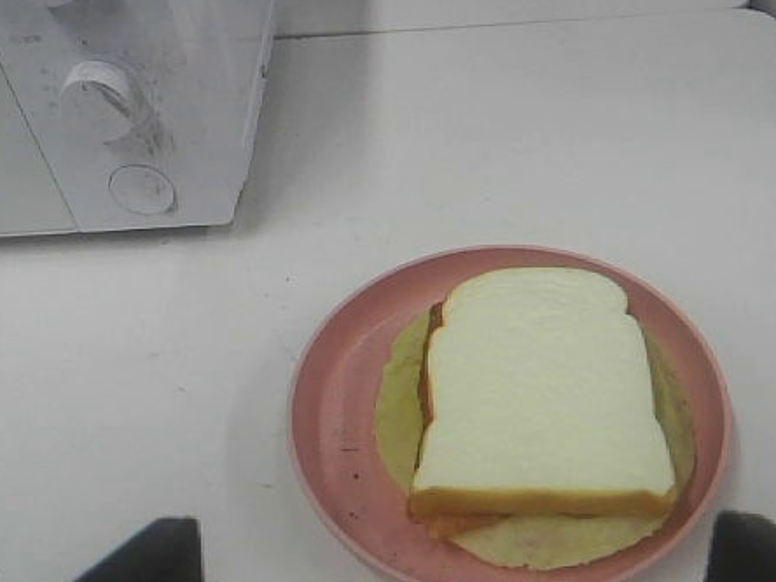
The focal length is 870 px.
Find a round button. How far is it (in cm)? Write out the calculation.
Location: (140, 187)
Endpoints: (110, 189), (173, 189)
Size in the image = 173 - 110 = 63 px
True size ~ 3.5 cm
Distance from the camera = focal length * true size / size in the image = 870 * 3.5 / 63 = 48.3 cm
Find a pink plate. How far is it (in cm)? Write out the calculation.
Location: (357, 498)
Endpoints: (291, 425), (729, 425)
Size in the image = 729 - 291 = 438 px
True size ~ 20.7 cm
Distance from the camera = focal length * true size / size in the image = 870 * 20.7 / 438 = 41.1 cm
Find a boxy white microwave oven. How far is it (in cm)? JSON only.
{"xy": [74, 97], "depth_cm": 43.9}
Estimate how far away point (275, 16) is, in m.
0.692
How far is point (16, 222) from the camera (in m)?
0.521
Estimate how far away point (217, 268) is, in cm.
52.6
